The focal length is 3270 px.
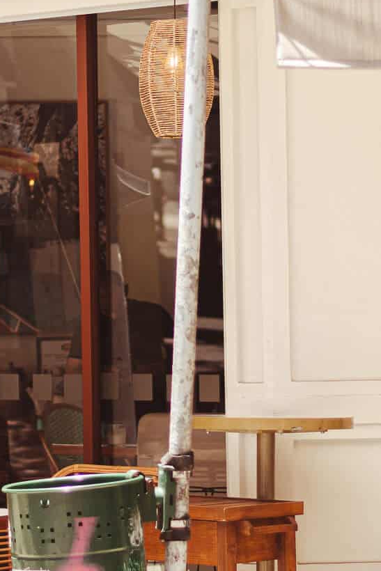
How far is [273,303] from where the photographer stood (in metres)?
14.2

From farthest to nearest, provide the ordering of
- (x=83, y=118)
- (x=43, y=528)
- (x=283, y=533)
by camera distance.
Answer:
(x=83, y=118) → (x=283, y=533) → (x=43, y=528)

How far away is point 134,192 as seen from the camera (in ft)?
50.8

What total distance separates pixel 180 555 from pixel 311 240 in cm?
535

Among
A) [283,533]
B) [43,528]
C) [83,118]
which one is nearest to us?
[43,528]

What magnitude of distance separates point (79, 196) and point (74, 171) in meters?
0.17

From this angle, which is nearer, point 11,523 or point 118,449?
point 11,523

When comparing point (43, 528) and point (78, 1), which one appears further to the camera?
point (78, 1)

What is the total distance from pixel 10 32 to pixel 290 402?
2.88m

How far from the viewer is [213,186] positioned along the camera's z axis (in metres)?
15.1

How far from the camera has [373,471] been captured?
14.0 metres

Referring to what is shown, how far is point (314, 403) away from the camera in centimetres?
1408

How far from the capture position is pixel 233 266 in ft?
47.6

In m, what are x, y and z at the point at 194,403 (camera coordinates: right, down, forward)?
(0.02, 0.55, 15.18)

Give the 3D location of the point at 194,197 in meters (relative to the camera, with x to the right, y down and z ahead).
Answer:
(0.01, -0.24, 8.96)

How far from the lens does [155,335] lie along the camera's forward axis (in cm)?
1535

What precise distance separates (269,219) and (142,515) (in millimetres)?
5223

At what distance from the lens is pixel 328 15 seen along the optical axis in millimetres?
9083

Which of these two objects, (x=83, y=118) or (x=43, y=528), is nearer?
(x=43, y=528)

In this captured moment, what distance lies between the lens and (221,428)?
13.3 meters

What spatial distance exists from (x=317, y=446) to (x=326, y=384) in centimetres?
27

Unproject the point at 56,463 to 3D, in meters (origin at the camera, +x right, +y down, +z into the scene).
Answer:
(-0.64, 0.85, 15.62)

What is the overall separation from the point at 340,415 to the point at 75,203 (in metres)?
2.22
